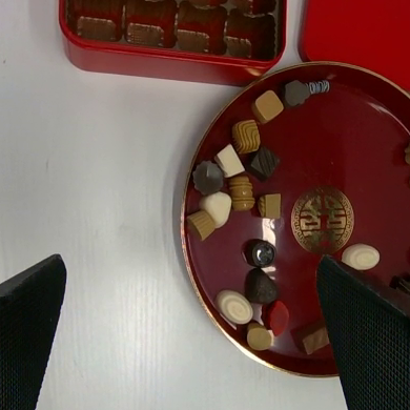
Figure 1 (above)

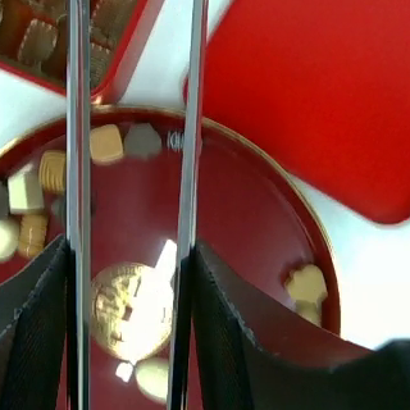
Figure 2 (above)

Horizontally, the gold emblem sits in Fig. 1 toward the right.
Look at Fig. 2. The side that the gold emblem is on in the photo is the left.
